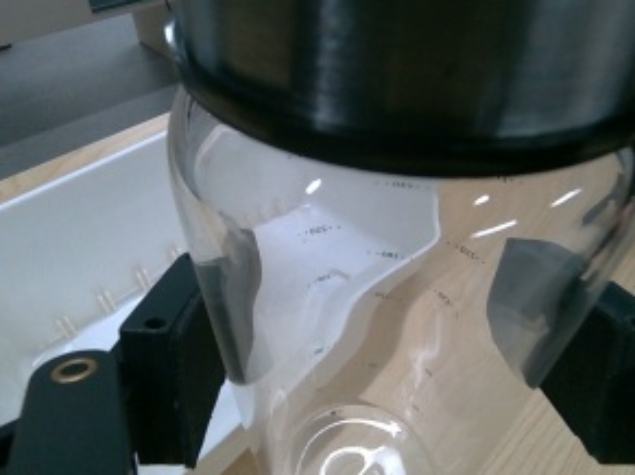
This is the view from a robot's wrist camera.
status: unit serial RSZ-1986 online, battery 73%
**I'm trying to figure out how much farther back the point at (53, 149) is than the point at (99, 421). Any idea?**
Around 4.6 ft.

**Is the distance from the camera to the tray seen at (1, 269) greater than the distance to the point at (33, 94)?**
No.

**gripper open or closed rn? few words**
closed on an object

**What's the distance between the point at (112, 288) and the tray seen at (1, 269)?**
Around 0.2 ft.

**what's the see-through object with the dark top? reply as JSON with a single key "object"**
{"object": "jar"}

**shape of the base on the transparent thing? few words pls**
round, like a circle

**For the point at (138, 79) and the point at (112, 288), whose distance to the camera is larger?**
The point at (138, 79).

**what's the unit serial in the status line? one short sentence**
The unit serial is RSZ-1986.

